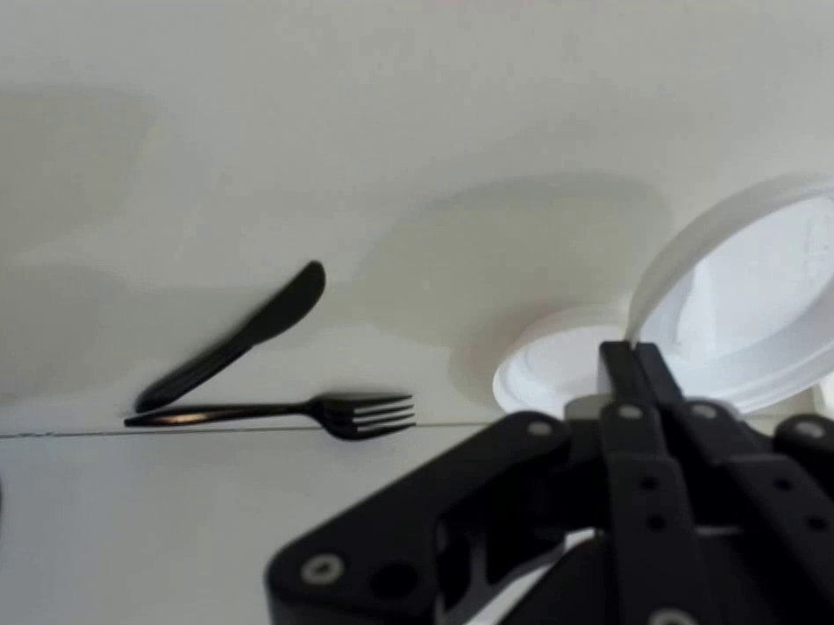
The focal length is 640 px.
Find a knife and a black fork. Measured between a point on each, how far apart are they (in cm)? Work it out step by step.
Knife: pixel (293, 301), depth ≈ 26.5 cm
Black fork: pixel (355, 415), depth ≈ 32.2 cm
Gap in the image plane ≈ 5.7 cm
Depth gap = 32.2 - 26.5 = 5.7 cm
Straight-line distance = sqrt(gap in the image plane^2 + depth gap^2) = sqrt(5.7^2 + 5.7^2) = 8.1 cm
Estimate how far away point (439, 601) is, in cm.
9.0
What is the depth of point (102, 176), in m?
0.216
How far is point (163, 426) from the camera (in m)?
0.336
